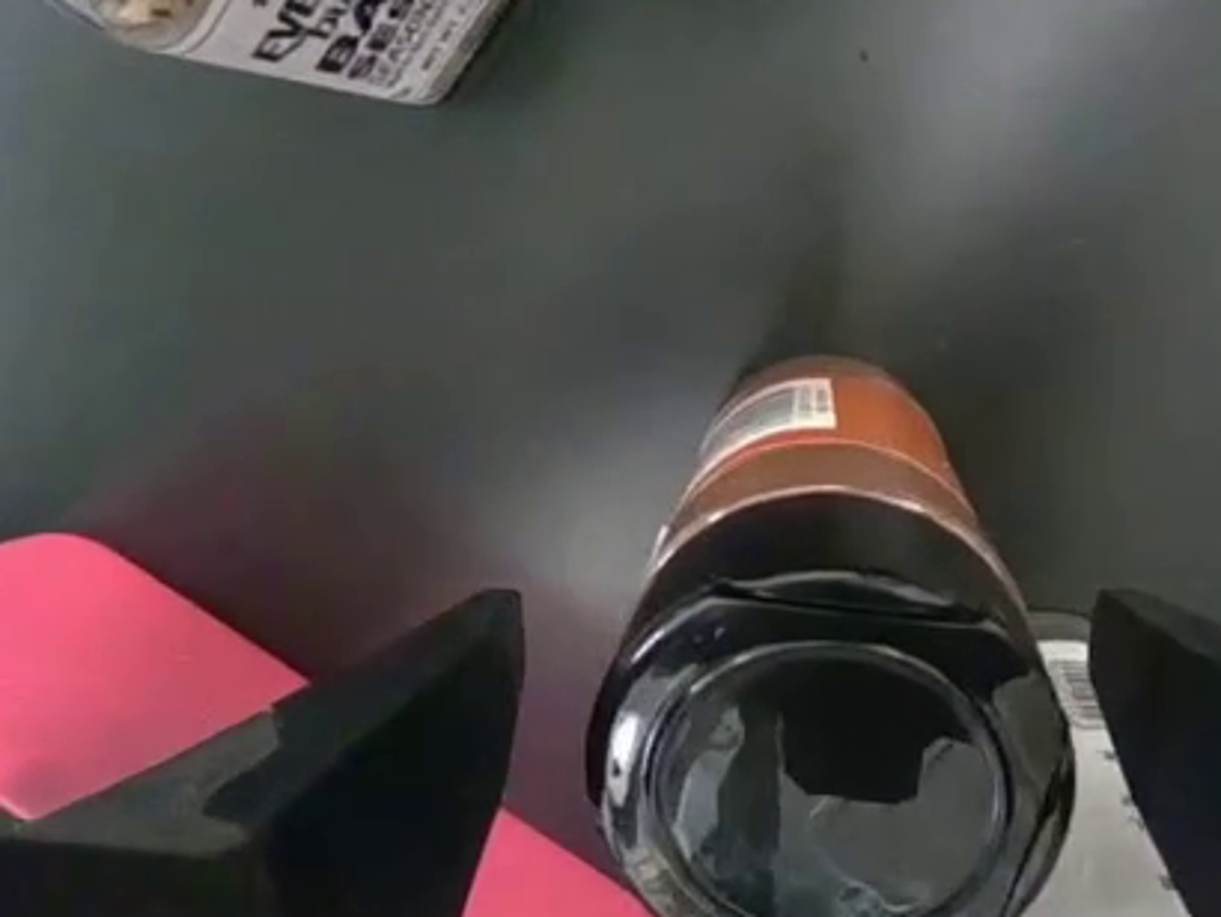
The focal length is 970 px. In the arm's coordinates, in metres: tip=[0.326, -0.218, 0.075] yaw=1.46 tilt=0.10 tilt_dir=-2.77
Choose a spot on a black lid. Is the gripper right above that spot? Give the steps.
Black lid: at (835, 778)
Where the gripper would land: (812, 626)
Error right in the picture ≈ 0.001 m
Error up in the picture ≈ -0.002 m
Picture right, in the arm's axes = (cos(yaw), sin(yaw)) = (cos(1.46), sin(1.46)) = (0.111, 0.994)
Picture up, in the arm's axes = (-sin(yaw), cos(yaw)) = (-0.994, 0.111)
Move = error right × picture right + error up × picture up = 0.001 × (0.111, 0.994) + (-0.002) × (-0.994, 0.111) = (0.002, 0.001) m
New position = tip + move = (0.326, -0.218) + (0.002, 0.001) = (0.328, -0.217) m
Length of the move = √(0.002² + 0.001²) = 0.002 m
Lined up (within 0.02 m)? 0.002 < 0.02, so yes
